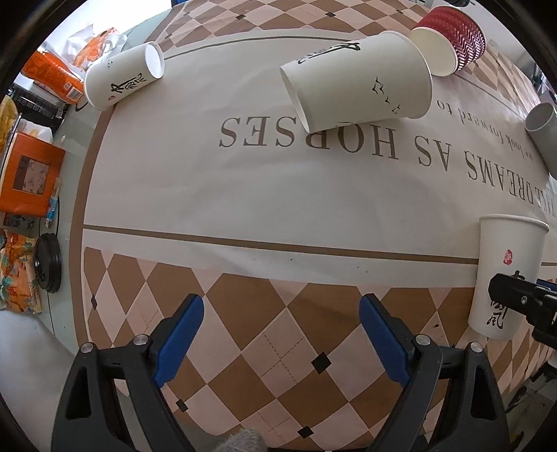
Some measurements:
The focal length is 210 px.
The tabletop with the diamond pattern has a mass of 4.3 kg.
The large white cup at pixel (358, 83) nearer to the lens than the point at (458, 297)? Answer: yep
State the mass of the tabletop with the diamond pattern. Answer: 4.3 kg
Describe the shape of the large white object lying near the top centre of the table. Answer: It is roughly cylindrical, tapering slightly like a cup.
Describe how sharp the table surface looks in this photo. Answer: Mostly sharp and clear
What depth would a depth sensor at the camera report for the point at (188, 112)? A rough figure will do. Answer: Around 17 centimetres.
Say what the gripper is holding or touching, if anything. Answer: The gripper's blue-tipped fingers are open and not holding anything.
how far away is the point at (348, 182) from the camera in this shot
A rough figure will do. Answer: About 14 centimetres.
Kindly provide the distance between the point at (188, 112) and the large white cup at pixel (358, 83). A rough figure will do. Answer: 15 centimetres or so.
